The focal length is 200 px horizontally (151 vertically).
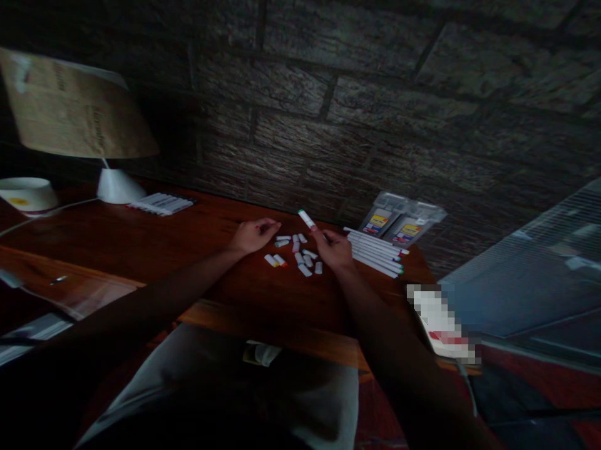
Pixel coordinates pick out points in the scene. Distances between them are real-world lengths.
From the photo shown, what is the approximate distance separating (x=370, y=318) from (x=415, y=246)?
0.37m

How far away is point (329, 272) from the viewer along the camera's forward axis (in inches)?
16.40

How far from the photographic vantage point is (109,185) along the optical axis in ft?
1.54

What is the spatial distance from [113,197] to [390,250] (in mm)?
703

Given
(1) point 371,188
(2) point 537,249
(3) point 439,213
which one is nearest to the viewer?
(3) point 439,213

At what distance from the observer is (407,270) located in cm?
46.8

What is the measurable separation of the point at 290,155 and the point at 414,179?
0.33m

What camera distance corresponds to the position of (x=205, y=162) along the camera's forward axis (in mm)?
583

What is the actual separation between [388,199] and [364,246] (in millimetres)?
167

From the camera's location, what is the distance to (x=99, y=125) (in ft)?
1.13

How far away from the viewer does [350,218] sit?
0.62 metres

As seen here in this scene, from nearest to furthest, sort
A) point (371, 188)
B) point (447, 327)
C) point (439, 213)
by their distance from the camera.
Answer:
point (447, 327)
point (439, 213)
point (371, 188)

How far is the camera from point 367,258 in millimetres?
481

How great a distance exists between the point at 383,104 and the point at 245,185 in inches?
16.81

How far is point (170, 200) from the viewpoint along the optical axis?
530 millimetres

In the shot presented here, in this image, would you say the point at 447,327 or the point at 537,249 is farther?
the point at 537,249

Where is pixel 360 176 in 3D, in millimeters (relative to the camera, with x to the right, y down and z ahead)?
(156, -169, 522)

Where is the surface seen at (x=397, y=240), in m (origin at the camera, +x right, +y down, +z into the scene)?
(0.264, 0.058, 0.541)

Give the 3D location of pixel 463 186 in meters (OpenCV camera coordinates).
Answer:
(0.395, -0.126, 0.486)

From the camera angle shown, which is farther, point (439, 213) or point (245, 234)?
point (439, 213)

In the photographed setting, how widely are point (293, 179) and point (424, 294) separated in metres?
0.48

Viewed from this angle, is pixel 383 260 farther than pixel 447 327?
Yes

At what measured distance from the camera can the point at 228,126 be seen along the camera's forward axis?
0.50 metres
